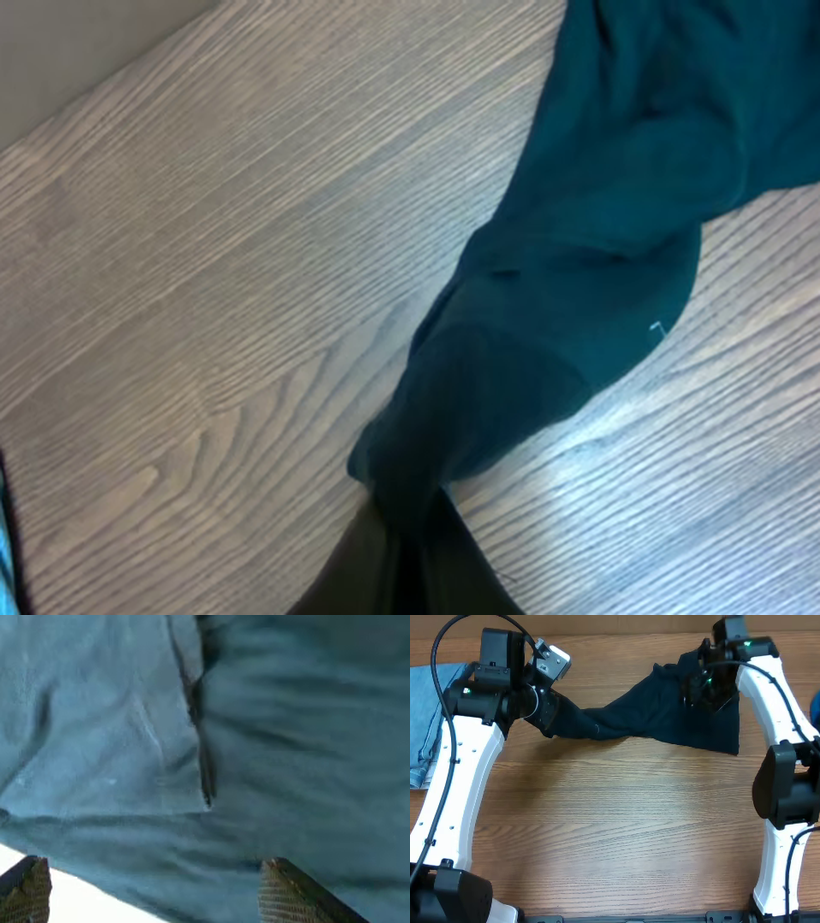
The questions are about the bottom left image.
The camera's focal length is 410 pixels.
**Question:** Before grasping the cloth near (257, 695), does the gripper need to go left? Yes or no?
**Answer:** No

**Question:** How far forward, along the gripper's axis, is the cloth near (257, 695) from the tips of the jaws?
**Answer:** Approximately 9 cm

